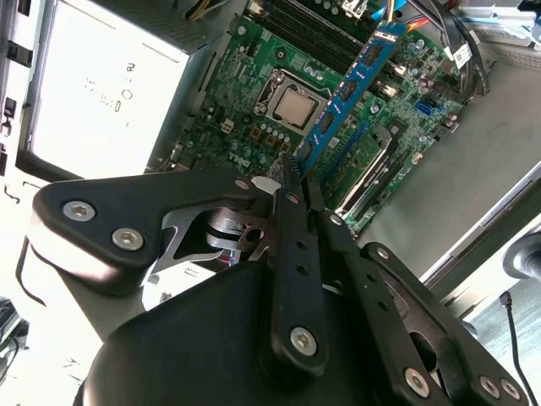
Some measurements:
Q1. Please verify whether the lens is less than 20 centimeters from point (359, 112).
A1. no

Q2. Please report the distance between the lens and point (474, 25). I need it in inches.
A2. It's 10.3 inches away.

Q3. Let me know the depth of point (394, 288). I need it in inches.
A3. Close to 4.3 inches.

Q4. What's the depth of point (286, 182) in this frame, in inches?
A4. Its depth is about 5.6 inches.

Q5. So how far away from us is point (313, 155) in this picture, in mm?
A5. 159 millimeters.

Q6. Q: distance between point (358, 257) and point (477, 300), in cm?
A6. It comes to 50.7 centimeters.

